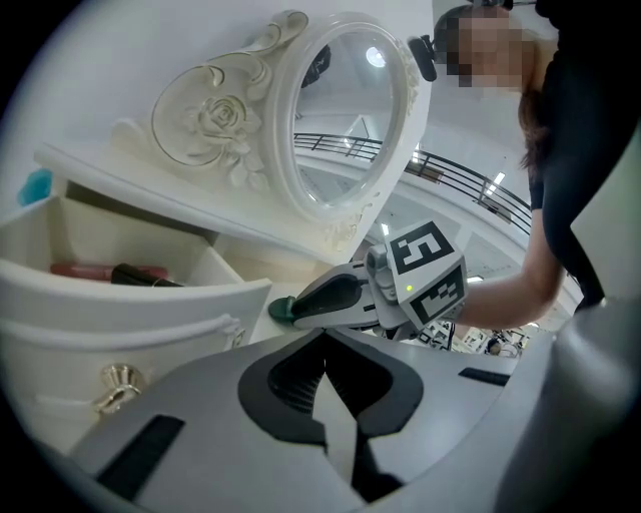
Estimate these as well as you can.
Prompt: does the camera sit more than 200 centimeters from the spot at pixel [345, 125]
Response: Yes.

